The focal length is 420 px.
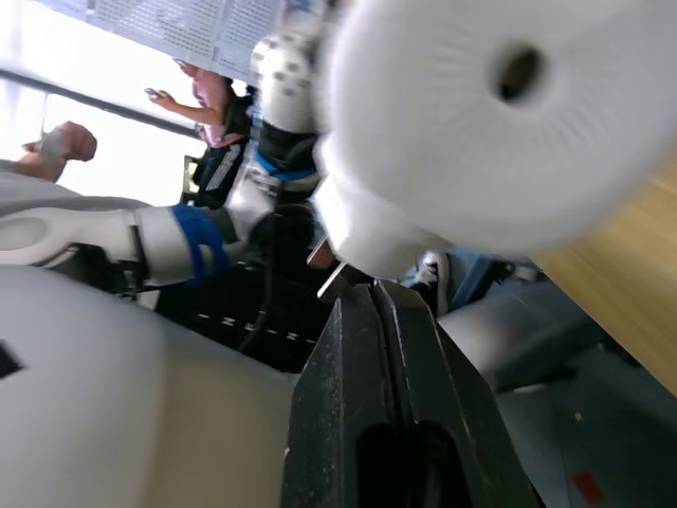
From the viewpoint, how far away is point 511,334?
18.09 inches

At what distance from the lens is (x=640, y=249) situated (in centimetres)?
27.9

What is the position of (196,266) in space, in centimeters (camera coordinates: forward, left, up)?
(33.6, 11.7, -1.2)

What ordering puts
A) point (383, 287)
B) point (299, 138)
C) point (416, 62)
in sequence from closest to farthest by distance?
point (416, 62) < point (383, 287) < point (299, 138)

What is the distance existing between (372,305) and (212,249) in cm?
28.1

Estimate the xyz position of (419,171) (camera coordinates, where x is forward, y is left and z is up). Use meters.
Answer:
(0.065, -0.013, 0.013)

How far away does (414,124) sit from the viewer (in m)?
0.064

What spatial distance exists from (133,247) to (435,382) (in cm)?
30.4

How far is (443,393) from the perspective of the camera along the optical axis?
61mm

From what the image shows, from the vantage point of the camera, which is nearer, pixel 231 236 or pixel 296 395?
pixel 296 395

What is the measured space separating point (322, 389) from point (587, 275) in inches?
12.21

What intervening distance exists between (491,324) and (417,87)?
45.2cm

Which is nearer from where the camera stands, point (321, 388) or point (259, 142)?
point (321, 388)

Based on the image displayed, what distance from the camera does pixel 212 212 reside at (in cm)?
35.2

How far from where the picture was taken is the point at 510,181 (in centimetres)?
6.4

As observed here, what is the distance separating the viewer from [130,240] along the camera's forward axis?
1.024ft

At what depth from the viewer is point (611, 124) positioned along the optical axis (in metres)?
0.061

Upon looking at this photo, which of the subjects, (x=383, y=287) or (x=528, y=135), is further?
(x=383, y=287)

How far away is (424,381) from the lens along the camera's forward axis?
0.062m

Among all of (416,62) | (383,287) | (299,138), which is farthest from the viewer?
(299,138)

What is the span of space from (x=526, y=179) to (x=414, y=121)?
20 millimetres

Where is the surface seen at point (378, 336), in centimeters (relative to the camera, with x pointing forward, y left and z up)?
(7.2, -0.7, -1.5)

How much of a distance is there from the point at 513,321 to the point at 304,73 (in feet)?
1.173
